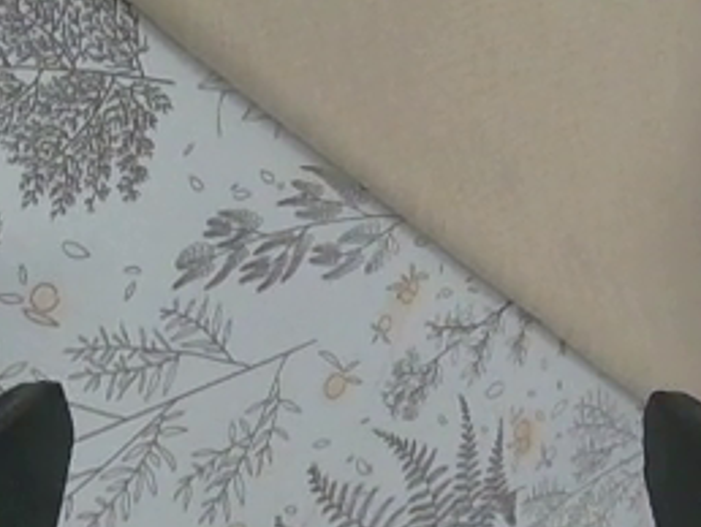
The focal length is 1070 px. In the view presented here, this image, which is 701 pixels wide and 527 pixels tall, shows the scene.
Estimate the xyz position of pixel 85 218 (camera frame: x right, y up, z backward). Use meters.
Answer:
(-0.067, 0.011, -0.270)

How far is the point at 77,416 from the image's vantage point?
0.276 m

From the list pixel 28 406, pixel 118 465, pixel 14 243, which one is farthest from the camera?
pixel 118 465

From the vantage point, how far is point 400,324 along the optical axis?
357mm

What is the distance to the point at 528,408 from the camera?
1.358ft

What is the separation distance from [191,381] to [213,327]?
0.016m

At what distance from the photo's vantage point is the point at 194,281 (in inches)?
11.68

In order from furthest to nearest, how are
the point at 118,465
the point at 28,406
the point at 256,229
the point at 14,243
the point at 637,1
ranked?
the point at 637,1 → the point at 256,229 → the point at 118,465 → the point at 14,243 → the point at 28,406

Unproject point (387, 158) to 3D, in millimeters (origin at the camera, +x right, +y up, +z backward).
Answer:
(12, 33, -338)

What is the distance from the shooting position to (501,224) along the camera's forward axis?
385mm

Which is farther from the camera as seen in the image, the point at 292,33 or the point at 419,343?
the point at 419,343

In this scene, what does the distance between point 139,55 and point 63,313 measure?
6.9cm

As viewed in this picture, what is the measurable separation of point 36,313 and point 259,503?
99 millimetres

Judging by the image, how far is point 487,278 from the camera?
384mm

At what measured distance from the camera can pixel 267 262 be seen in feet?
1.027

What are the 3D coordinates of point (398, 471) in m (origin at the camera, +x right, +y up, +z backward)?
(0.016, -0.072, -0.367)

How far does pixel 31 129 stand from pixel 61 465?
128 mm

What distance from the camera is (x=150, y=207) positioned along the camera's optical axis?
28.3cm

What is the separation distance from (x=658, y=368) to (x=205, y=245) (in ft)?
0.860

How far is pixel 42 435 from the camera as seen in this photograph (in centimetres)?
14.1

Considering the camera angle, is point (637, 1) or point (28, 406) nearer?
point (28, 406)

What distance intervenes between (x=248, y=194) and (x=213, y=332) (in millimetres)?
41
